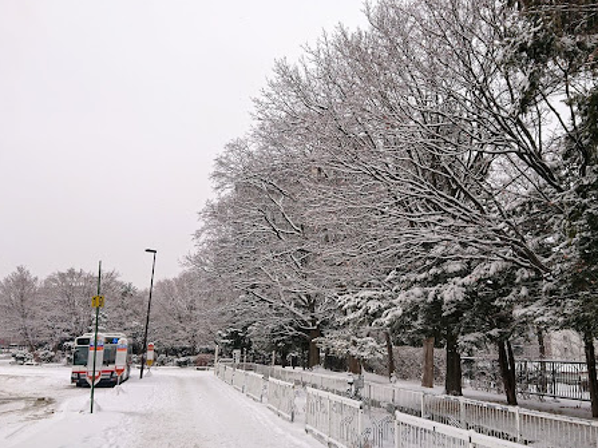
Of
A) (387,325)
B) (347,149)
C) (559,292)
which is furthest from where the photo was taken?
(387,325)

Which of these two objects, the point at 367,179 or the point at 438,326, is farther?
the point at 438,326

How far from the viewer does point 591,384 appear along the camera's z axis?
43.1ft

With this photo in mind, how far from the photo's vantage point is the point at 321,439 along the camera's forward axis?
10331 mm

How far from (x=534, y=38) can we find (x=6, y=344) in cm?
9075

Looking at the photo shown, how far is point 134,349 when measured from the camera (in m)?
61.9

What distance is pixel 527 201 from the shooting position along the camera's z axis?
35.0ft

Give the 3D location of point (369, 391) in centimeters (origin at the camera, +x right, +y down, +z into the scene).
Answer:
(225, 529, 1571)

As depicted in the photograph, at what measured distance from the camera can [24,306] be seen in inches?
2337

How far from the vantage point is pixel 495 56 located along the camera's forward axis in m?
9.31

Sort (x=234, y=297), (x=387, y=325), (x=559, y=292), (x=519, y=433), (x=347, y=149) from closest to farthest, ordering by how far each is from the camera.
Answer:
(x=519, y=433) → (x=559, y=292) → (x=347, y=149) → (x=387, y=325) → (x=234, y=297)

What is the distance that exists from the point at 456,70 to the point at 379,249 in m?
4.74

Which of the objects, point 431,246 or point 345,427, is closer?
point 345,427

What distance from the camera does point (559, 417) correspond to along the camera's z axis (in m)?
7.70

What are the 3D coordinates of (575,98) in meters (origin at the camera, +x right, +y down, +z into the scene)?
(4.29, -1.95, 7.40)

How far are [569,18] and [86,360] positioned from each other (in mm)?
27095

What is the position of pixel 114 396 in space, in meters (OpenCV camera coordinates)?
(-6.82, 6.42, 19.37)

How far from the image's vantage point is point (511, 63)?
28.3 feet

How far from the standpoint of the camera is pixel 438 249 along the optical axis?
12483 millimetres

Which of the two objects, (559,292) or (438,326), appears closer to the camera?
(559,292)

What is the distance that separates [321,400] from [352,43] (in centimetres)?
834

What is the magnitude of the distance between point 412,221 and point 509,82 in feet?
12.9

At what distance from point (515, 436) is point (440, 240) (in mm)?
4749
